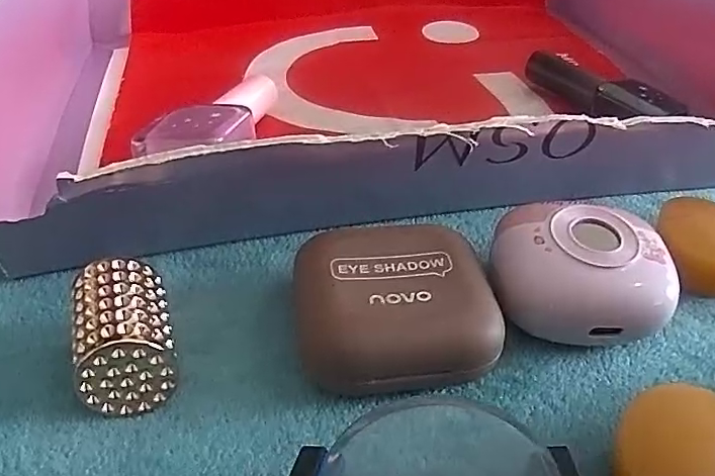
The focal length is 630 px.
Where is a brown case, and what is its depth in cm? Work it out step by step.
Pixel: (393, 306)
Endpoints: (295, 318), (492, 296)
Apparent size = √((492 - 295)² + (318 - 296)²) = 198 px
Real size ≈ 4.6 cm
Distance from the camera = focal length × real size / apparent size = 630 × 4.6 / 198 = 14.6 cm
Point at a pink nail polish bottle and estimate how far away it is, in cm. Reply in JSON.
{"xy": [231, 119], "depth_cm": 18.8}
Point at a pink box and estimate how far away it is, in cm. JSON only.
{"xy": [11, 97], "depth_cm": 17.2}
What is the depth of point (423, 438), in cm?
9.8
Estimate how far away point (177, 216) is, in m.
0.16
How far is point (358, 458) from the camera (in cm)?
9.5
